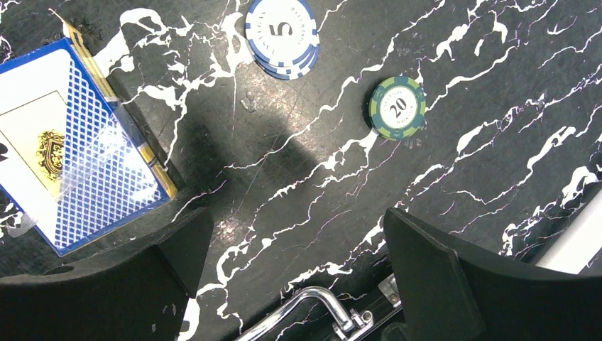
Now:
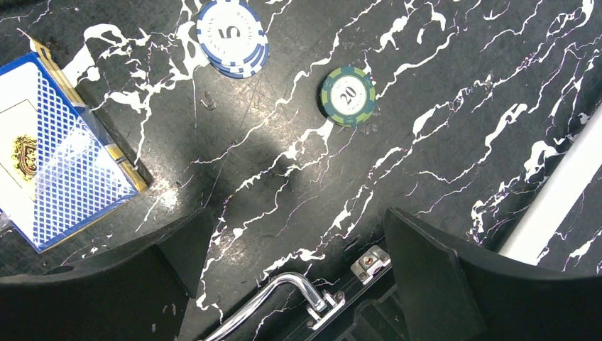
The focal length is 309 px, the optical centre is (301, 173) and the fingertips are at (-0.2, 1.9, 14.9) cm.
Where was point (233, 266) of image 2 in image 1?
[258, 277]
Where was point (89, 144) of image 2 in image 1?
[121, 144]
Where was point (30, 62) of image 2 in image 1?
[63, 49]
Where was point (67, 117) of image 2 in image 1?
[99, 113]
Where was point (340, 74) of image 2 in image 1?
[393, 84]
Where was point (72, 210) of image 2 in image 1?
[98, 214]
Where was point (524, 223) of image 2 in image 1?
[557, 249]
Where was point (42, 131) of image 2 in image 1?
[71, 126]
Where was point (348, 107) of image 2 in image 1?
[396, 120]
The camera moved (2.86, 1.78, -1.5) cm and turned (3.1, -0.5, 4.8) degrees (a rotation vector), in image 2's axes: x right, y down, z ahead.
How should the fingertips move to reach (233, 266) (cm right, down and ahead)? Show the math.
Same point in image 1: (258, 277)
Lens distortion: small
Without the rotation = (258, 277) rotated by (-3.1, 0.5, -4.8) degrees = (270, 299)
Parallax in x = 270 - 233 = 37 px
Pixels from centre = 270 - 301 = -31 px
Depth = (focal length * move right - pixels from centre * move ahead) / parallax = (309 * 2.86 - (-31) * (-1.5)) / 37 = (883.74 - 46.5) / 37 = 837.24 / 37 = 22.6 cm
Right of the camera = (x - centre x) * depth / focal length = (233 - 301) * 22.6 / 309 = -5.0 cm
Down from the camera = (y - centre y) * depth / focal length = (266 - 173) * 22.6 / 309 = 6.8 cm
From the fingertips = (right, down, depth) - fingertips = (-5.0, 6.8, 22.6) - (-0.2, 1.9, 14.9) = (-4.8, 4.9, 7.7) cm
Between the fingers? no
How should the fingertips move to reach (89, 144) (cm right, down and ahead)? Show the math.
Same point in image 1: (121, 144)
Lens distortion: small
Without the rotation = (121, 144) rotated by (-3.1, 0.5, -4.8) degrees = (124, 176)
Parallax in x = 124 - 89 = 35 px
Pixels from centre = 124 - 301 = -177 px
Depth = (focal length * move right - pixels from centre * move ahead) / parallax = (309 * 2.86 - (-177) * (-1.5)) / 35 = (883.74 - 265.5) / 35 = 618.24 / 35 = 17.7 cm
Right of the camera ≈ -12.3 cm
Down from the camera ≈ -1.7 cm
From the fingertips = (right, down, depth) - fingertips = (-12.3, -1.7, 17.7) - (-0.2, 1.9, 14.9) = (-12.1, -3.6, 2.8) cm
Between the fingers? no
